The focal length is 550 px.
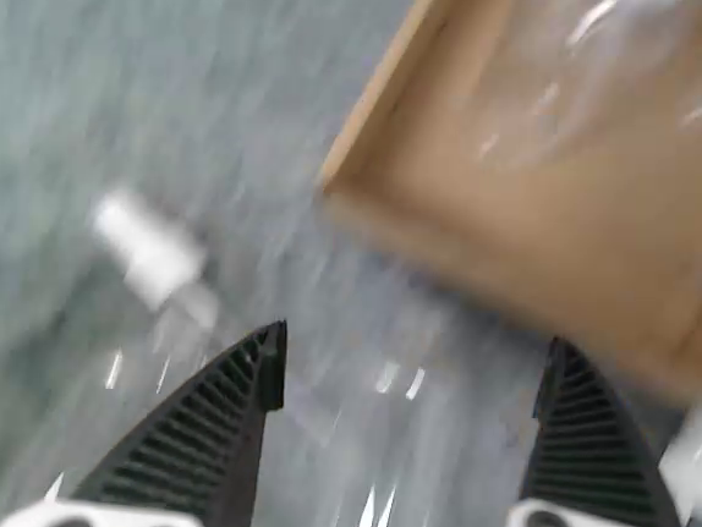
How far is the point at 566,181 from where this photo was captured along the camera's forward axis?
0.783 feet

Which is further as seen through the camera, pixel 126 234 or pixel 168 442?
pixel 126 234

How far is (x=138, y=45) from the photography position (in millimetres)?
250

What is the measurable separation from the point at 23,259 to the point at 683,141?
11.18 inches

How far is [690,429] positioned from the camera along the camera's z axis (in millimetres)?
205

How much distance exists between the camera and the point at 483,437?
0.211m

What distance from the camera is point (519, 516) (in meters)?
0.076

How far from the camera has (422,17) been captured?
0.645 ft

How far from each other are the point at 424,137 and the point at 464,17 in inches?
2.53

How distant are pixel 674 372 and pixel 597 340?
0.026 m

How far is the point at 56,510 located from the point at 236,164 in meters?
0.180

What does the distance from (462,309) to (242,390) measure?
13.2cm

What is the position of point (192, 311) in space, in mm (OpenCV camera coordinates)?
(-62, 19, 218)

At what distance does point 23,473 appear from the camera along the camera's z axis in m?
0.203

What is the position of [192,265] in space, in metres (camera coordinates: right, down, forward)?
(-0.064, 0.001, 0.223)

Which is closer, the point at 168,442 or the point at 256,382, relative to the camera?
the point at 168,442

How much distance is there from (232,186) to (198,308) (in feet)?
0.175

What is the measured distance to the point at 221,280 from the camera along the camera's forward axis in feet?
0.728

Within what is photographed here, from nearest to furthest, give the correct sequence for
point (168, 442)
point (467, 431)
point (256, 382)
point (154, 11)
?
point (168, 442) < point (256, 382) < point (467, 431) < point (154, 11)

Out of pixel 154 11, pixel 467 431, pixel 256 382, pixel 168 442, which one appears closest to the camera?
pixel 168 442

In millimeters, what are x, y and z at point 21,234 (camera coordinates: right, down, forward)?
(-133, -12, 224)

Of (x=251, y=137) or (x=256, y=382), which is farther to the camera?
(x=251, y=137)

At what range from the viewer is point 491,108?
0.808ft
